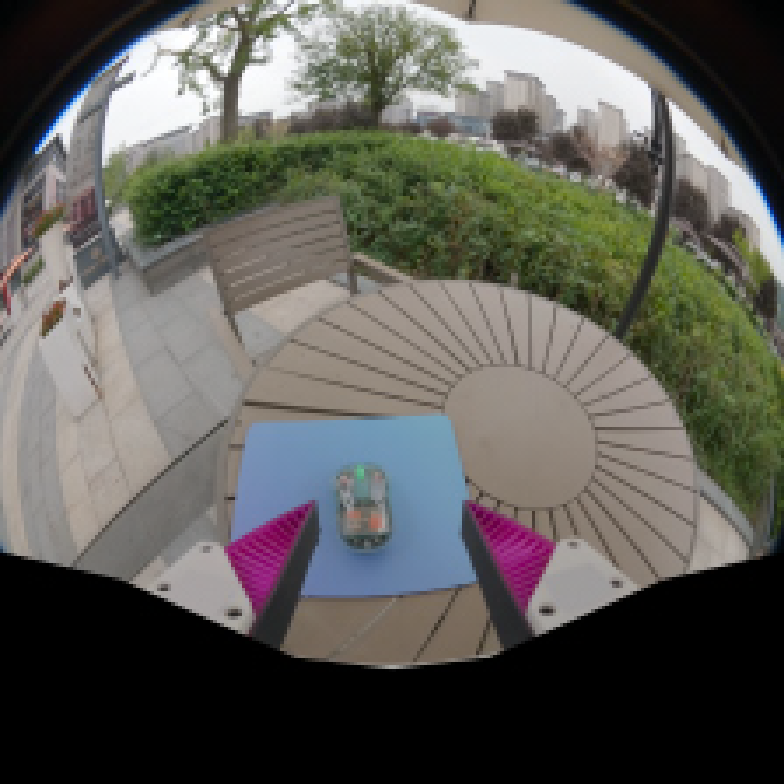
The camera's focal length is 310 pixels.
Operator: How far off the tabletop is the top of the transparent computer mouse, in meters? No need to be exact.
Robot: 0.03
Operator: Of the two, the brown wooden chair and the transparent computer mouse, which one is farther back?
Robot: brown wooden chair
